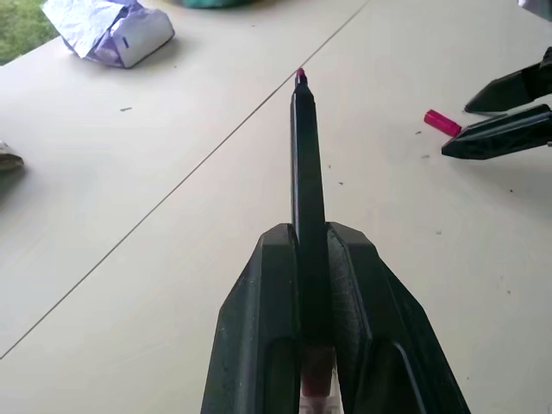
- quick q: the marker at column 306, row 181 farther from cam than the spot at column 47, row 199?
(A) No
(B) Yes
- (A)
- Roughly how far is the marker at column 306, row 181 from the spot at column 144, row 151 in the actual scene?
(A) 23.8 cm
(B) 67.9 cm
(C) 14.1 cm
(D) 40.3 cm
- (A)
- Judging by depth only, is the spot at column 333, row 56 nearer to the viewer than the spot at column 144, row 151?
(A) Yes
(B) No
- (B)
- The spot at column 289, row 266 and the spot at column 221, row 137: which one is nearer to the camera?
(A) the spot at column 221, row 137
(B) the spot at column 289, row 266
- (B)
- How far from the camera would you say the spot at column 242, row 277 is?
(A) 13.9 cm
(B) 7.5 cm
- (B)
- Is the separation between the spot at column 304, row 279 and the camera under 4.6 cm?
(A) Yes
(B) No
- (B)
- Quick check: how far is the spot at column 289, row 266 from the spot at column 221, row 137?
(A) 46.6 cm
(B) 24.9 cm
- (B)
